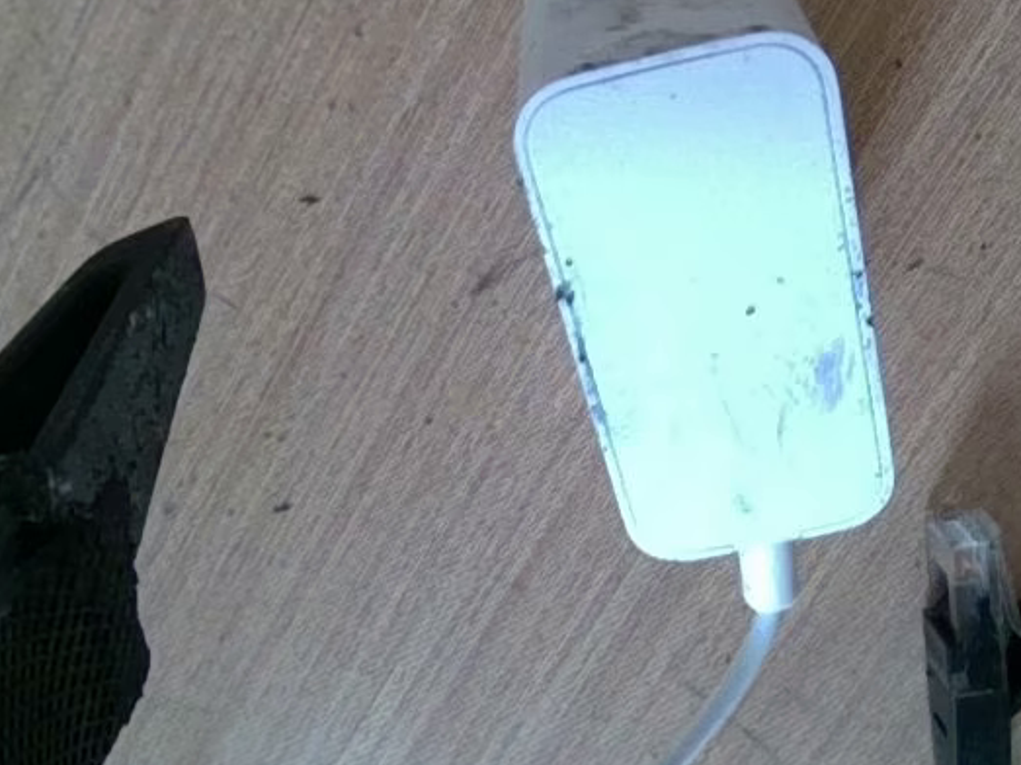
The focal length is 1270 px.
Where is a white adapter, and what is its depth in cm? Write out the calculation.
Pixel: (682, 153)
Endpoints: (553, 277), (854, 202)
Apparent size = √((854 − 553)² + (277 − 202)²) = 310 px
Real size ≈ 2.8 cm
Distance = focal length × real size ÷ apparent size = 1270 × 2.8 ÷ 310 = 11.5 cm
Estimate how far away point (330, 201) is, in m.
0.171
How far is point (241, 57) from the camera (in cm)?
16.6
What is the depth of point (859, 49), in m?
0.160
